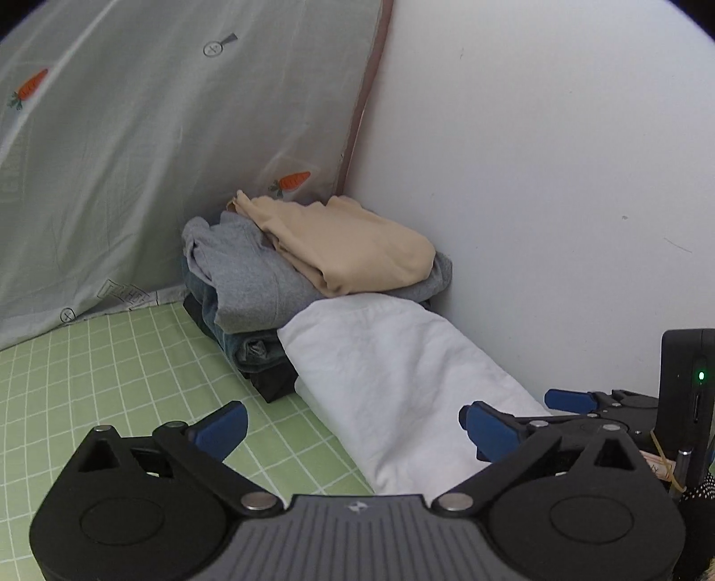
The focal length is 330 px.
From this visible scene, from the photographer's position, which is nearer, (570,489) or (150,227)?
(570,489)

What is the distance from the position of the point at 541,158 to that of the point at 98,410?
60.0cm

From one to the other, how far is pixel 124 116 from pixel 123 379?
35.8 centimetres

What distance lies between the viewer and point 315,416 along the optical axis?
1.210 ft

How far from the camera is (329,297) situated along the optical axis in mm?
353

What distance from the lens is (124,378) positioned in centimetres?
34.8

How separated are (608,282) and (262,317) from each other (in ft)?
1.201

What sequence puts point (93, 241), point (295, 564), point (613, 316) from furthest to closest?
1. point (93, 241)
2. point (613, 316)
3. point (295, 564)

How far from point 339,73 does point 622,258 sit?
0.466m

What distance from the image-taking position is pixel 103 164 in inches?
12.84

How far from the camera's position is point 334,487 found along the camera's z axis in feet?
0.975

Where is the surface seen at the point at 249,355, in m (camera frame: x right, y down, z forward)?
(-0.110, 0.032, 0.333)

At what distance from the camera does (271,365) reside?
1.175 feet

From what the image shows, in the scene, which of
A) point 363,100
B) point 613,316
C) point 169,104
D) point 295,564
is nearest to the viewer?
point 295,564

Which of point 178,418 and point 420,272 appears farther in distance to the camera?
point 420,272

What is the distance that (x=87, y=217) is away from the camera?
1.151 ft

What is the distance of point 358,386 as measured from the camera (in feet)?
0.947

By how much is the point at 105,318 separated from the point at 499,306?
0.595 m

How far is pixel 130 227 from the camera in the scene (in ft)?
1.289

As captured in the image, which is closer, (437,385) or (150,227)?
(437,385)

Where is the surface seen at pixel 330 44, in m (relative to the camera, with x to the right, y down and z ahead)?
(-0.039, -0.423, 0.369)

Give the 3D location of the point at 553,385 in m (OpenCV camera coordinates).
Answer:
(0.256, 0.078, 0.372)

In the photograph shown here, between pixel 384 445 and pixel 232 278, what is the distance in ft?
0.678
